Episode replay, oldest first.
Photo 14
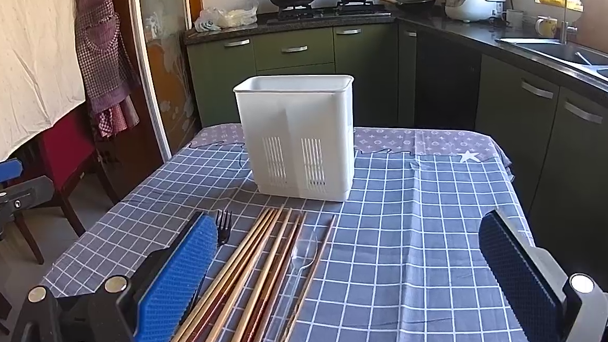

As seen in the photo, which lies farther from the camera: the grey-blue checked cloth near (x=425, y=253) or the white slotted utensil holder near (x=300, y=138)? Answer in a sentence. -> Depth comparison of the grey-blue checked cloth near (x=425, y=253) and the white slotted utensil holder near (x=300, y=138): the farther is the white slotted utensil holder.
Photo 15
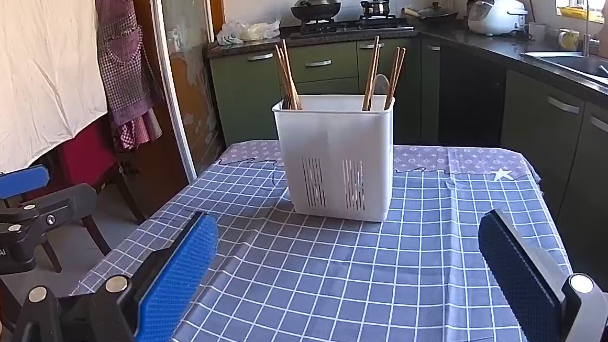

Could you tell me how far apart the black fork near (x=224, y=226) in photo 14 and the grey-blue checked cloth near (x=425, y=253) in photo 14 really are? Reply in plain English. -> Straight-line distance, the black fork near (x=224, y=226) in photo 14 to the grey-blue checked cloth near (x=425, y=253) in photo 14: 250 millimetres.
